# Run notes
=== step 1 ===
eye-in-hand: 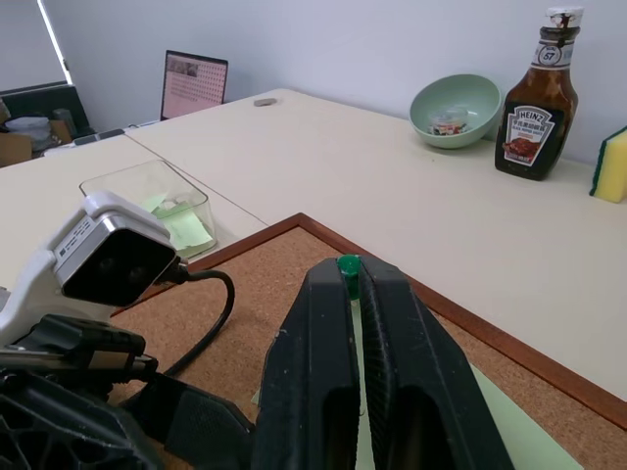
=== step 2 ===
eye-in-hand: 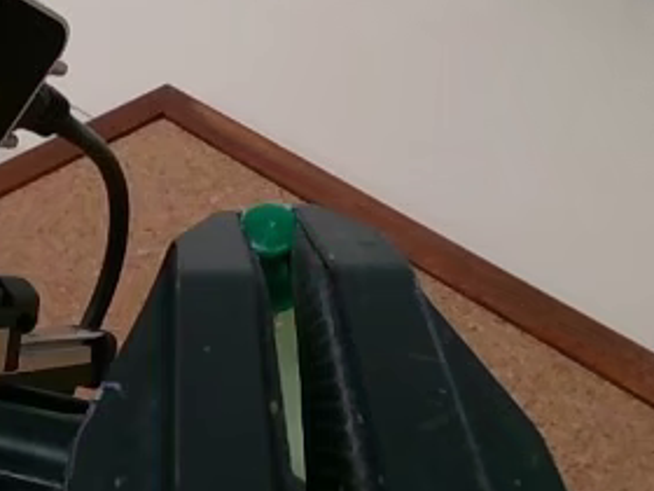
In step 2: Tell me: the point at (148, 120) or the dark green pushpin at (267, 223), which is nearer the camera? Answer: The dark green pushpin at (267, 223)
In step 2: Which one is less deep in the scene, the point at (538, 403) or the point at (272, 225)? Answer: The point at (272, 225)
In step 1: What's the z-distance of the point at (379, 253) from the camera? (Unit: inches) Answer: 15.1 in
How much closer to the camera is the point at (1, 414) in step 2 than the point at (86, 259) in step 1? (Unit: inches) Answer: 1.4 in
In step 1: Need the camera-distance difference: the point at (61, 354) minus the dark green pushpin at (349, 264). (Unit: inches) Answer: 2.2 in
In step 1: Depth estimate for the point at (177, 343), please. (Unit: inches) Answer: 11.4 in
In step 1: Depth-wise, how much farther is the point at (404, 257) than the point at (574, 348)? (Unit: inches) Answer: 4.1 in
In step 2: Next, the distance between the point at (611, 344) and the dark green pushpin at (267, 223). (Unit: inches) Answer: 8.9 in
